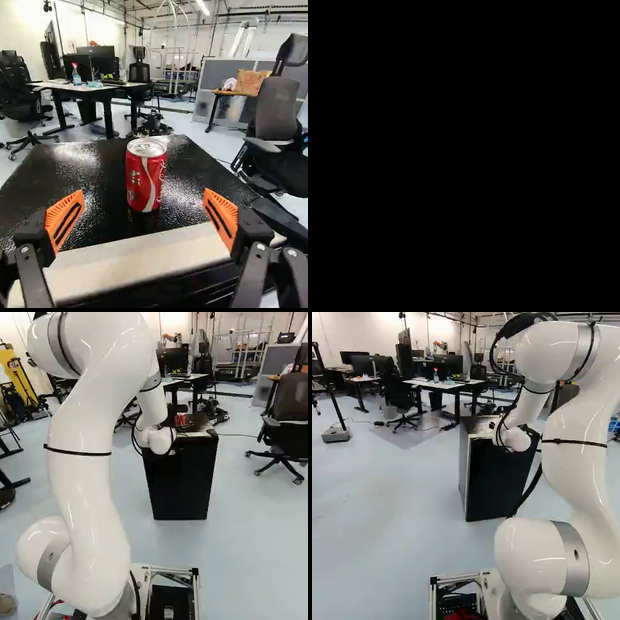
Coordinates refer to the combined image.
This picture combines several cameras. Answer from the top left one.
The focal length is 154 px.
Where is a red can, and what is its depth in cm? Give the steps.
Position in the image: (141, 183)
Edge pixels: (126, 174), (164, 174)
Size in pixels = 164 − 126 = 38 px
Real size ≈ 5.2 cm
Depth = focal length × real size ÷ size in pixels = 154 × 5.2 ÷ 38 = 21.1 cm
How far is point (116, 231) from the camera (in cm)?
21.0
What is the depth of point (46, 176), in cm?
30.6
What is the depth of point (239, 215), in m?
0.13
